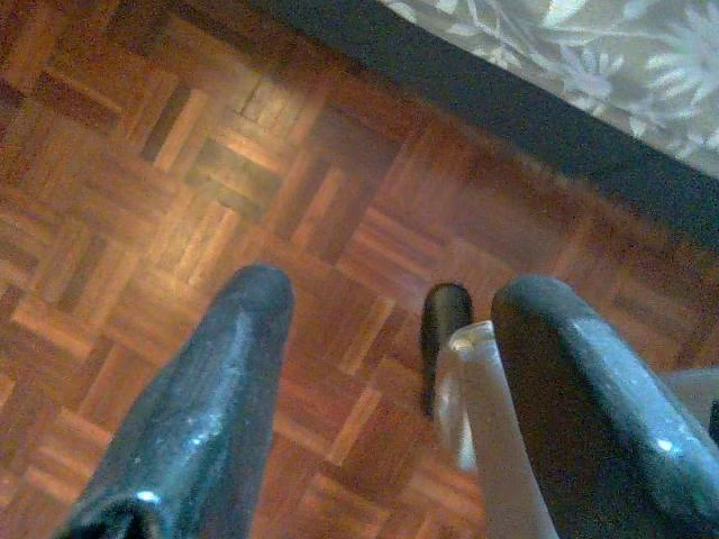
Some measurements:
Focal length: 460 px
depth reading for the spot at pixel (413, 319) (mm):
671
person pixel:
Can't see any person
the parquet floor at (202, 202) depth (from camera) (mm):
657
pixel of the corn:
Can't see any corn
